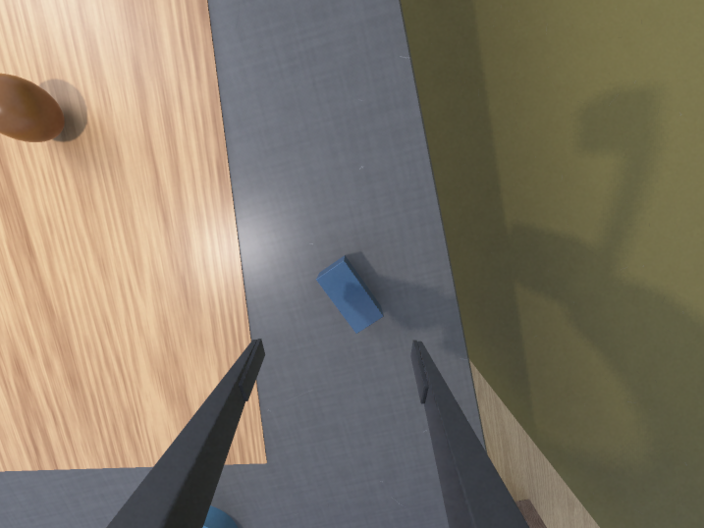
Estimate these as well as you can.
- Find the distance between the block near <350, 294> and the camera. In mm, please. Number only.
= 215
- Check which of the ball near <27, 111> and point <536, 2> is farther from the camera.
= point <536, 2>
- How far back from the lens is point <69, 237>? In mm, please. Number only.
= 231
